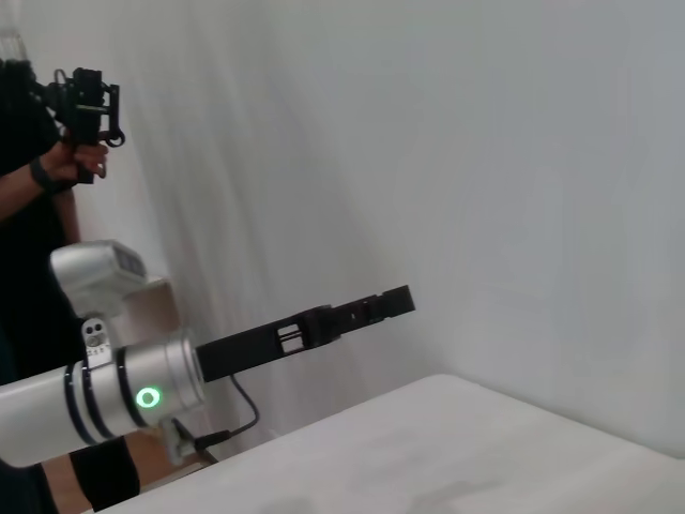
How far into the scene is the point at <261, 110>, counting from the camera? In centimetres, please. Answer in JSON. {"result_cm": 107.3}
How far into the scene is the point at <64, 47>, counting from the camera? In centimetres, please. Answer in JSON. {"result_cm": 203.6}
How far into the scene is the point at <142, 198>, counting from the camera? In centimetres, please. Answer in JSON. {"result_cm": 176.6}
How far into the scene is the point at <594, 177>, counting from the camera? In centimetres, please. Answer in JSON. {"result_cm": 58.0}
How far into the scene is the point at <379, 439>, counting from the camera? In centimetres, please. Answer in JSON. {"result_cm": 70.9}
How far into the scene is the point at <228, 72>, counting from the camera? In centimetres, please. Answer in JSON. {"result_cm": 113.5}
